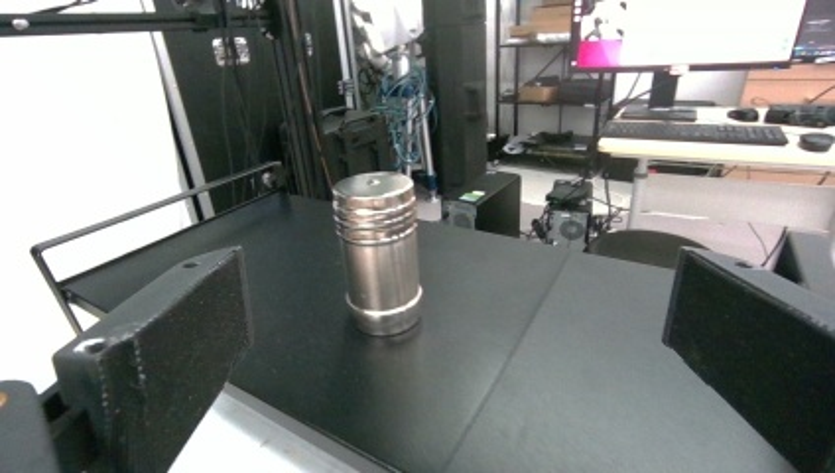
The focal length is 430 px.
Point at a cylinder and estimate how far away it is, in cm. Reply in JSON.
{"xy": [381, 255], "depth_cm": 20.9}
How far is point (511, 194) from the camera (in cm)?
183.0
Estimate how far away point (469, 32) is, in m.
2.226
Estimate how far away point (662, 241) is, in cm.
107.5
